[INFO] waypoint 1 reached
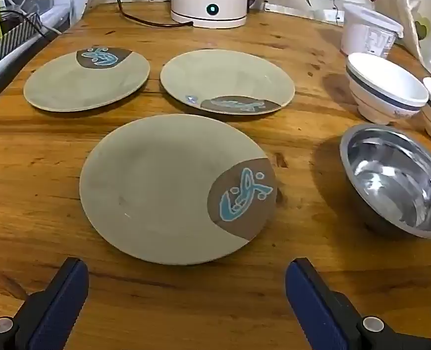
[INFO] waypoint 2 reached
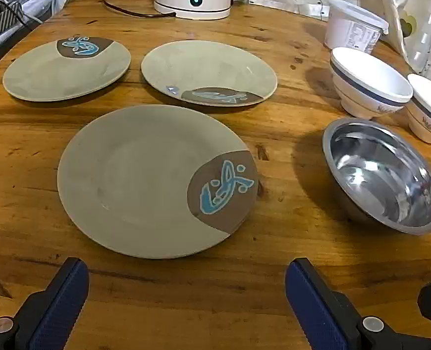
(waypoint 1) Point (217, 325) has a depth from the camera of seventeen centimetres.
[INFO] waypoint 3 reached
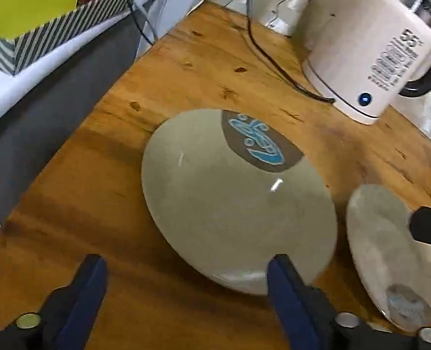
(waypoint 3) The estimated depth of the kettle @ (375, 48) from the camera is thirty-three centimetres.
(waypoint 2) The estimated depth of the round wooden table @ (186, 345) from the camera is fifteen centimetres.
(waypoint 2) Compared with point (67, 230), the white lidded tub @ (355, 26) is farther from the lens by twenty-four centimetres.
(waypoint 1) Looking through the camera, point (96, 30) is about forty-seven centimetres away.
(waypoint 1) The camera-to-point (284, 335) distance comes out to seventeen centimetres.
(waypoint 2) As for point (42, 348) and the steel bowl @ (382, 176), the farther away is the steel bowl @ (382, 176).
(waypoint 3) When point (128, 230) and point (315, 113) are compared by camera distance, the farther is point (315, 113).
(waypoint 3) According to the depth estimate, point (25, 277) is thirteen centimetres from the camera.
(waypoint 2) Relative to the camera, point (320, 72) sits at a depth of forty-one centimetres.
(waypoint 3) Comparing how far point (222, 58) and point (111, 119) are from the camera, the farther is point (222, 58).
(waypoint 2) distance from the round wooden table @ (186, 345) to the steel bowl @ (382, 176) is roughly twenty-three centimetres
